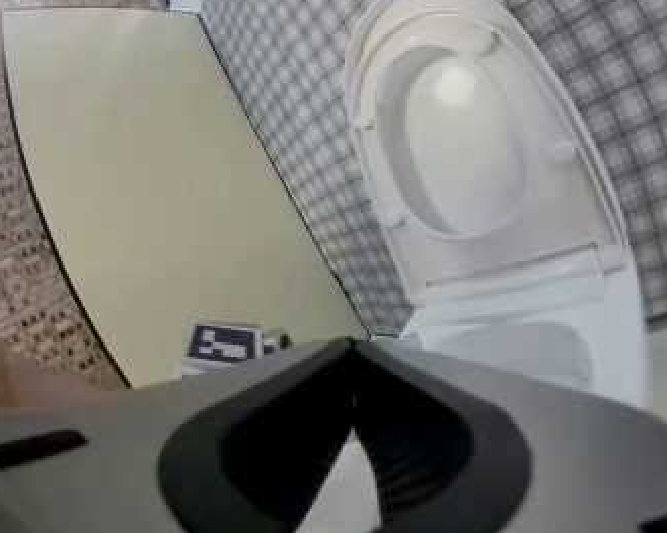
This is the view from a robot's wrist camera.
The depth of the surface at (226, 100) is 113 centimeters.
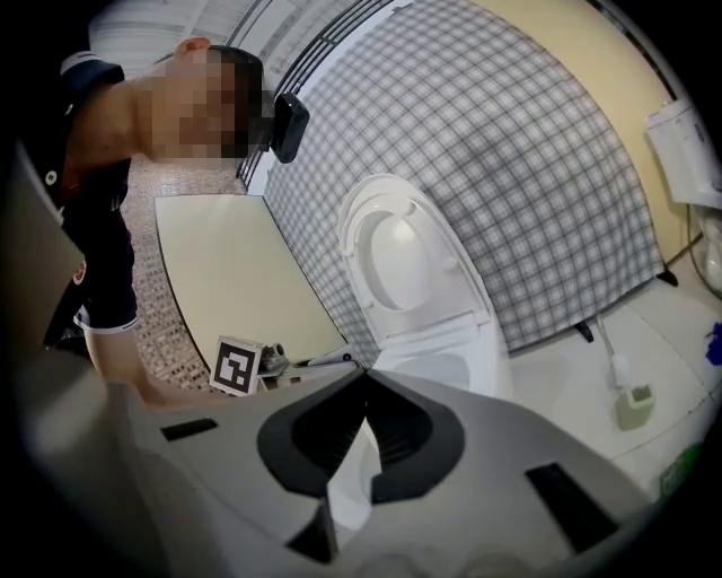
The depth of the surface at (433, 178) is 55 centimeters.
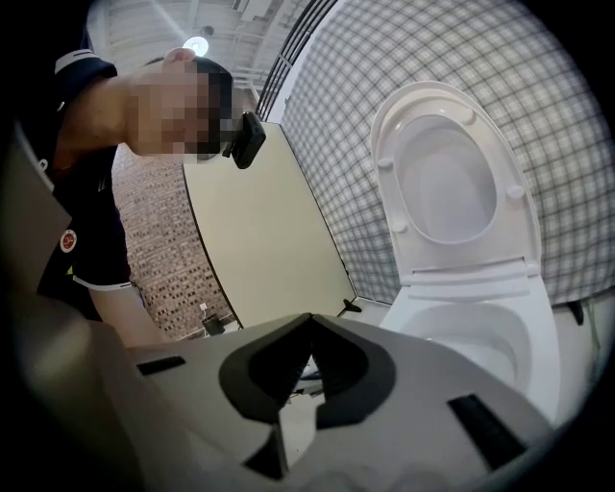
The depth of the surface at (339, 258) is 116 centimeters.
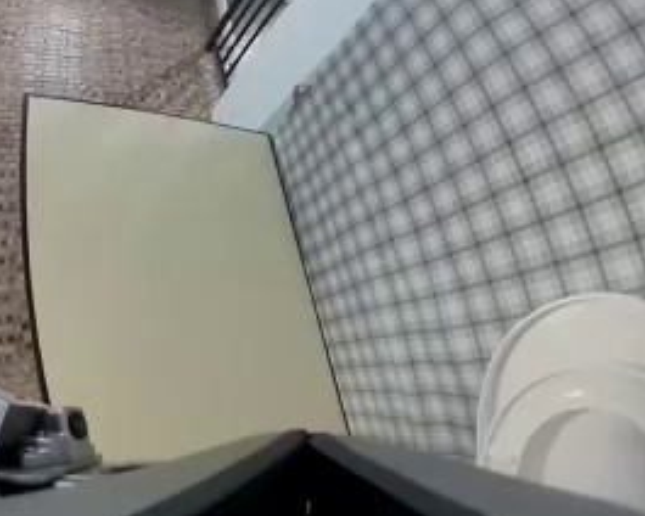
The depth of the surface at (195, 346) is 96 centimeters.
